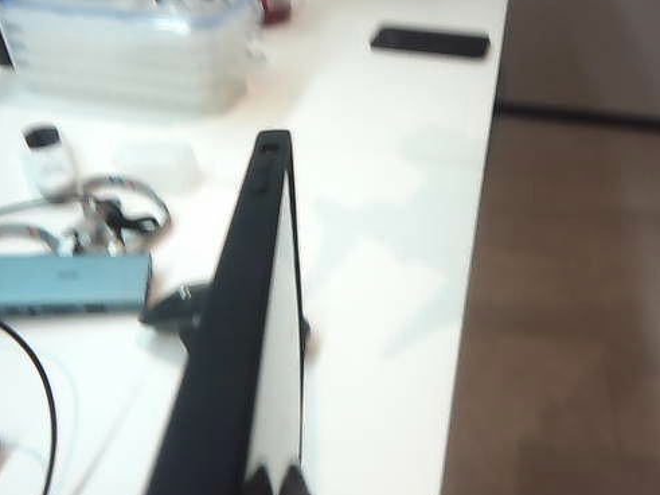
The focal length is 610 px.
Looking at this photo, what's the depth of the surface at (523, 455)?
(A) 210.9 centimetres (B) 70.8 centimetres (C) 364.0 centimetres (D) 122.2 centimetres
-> (D)
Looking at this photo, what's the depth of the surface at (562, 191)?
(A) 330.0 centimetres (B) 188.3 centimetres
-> (B)
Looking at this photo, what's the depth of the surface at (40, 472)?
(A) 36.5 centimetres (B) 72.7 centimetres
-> (A)
